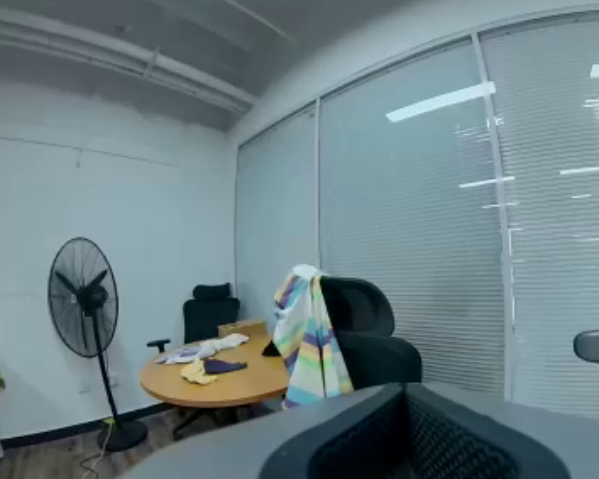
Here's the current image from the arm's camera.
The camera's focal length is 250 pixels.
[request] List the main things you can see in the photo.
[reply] A standing fan, a round wooden table with cloth items on it, black office chairs, a striped cloth and glass panels with blinds are in view.
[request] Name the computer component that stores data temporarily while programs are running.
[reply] RAM (random-access memory)
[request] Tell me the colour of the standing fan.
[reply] Black
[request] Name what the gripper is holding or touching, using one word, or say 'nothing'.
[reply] Nothing
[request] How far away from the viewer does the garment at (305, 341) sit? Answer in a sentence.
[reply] The z-distance from the camera to the garment at (305, 341) is 60.8 centimetres.
